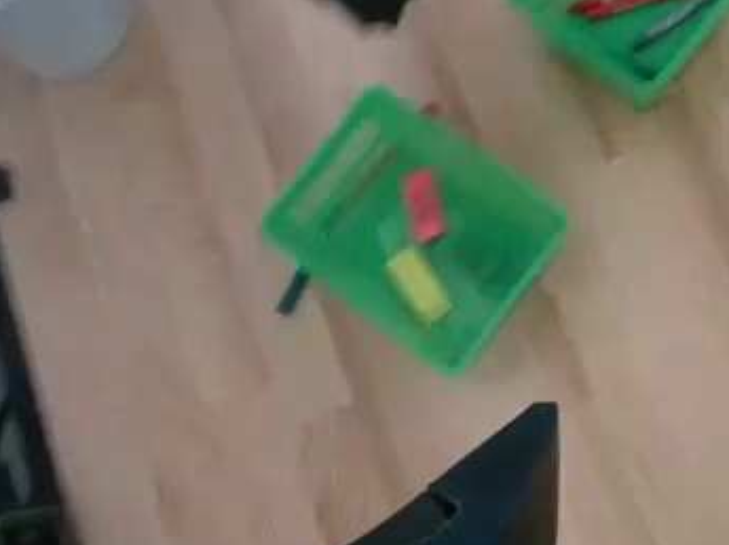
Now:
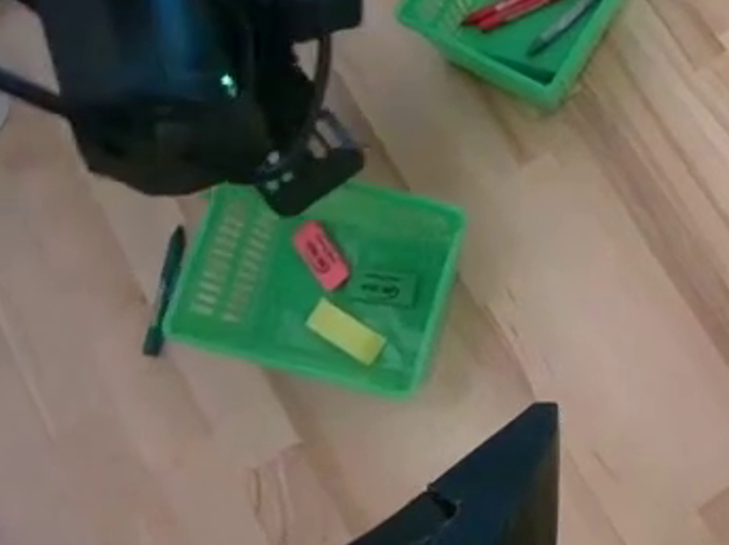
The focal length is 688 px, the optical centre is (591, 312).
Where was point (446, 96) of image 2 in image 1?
[542, 80]
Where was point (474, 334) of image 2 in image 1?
[537, 321]
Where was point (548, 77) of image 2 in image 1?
[647, 75]
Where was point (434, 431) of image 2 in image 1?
[485, 411]
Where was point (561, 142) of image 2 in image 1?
[649, 141]
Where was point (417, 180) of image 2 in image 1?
[501, 160]
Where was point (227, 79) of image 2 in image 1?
moved
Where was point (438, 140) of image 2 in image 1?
[528, 123]
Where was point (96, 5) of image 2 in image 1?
moved
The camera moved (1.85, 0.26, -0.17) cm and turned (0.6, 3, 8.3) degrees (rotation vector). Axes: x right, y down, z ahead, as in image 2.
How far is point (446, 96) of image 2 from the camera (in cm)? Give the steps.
In image 1: (542, 80)
Lens distortion: small
With the camera's turn undone = (542, 80) rotated by (-0.6, -3, -8.3) degrees = (473, 99)
Disparity in x = 473 - 446 = 27 px
Pixels from centre = 473 - 591 = -118 px
Depth = (focal length * move right - pixels from centre * move ahead) / disparity = (688 * 1.85 - (-118) * (-0.17)) / 27 = (1272.8 - 20.06) / 27 = 1252.74 / 27 = 46.4 cm
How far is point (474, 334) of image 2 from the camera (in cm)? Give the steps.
In image 1: (537, 321)
Lens distortion: small
With the camera's turn undone = (537, 321) rotated by (-0.6, -3, -8.3) degrees = (503, 339)
Disparity in x = 503 - 474 = 29 px
Pixels from centre = 503 - 591 = -88 px
Depth = (focal length * move right - pixels from centre * move ahead) / disparity = (688 * 1.85 - (-88) * (-0.17)) / 29 = (1272.8 - 14.96) / 29 = 1257.84 / 29 = 43.4 cm
